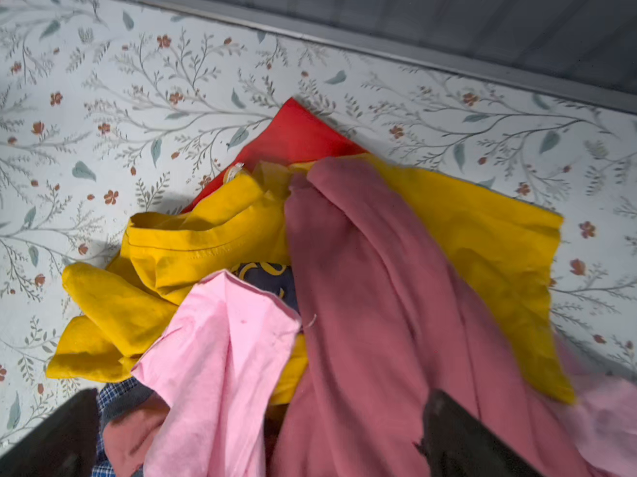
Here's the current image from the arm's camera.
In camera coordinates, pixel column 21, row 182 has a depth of 12.4 inches.
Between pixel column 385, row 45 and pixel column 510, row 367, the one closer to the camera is pixel column 510, row 367.
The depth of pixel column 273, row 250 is 11.2 inches.
